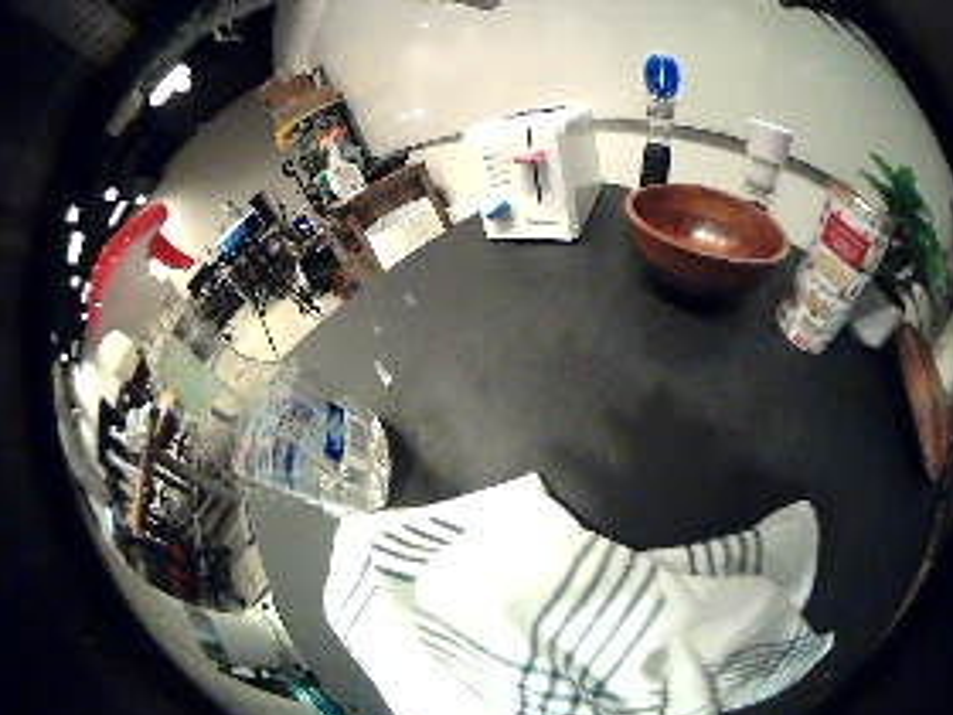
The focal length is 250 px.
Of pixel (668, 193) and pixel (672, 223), pixel (668, 193) is higher.
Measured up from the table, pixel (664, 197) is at 3.0 inches.
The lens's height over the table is 8.2 inches.
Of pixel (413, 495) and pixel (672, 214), pixel (413, 495) is lower.
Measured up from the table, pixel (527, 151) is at 5.6 inches.
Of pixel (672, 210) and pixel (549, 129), pixel (549, 129) is higher.
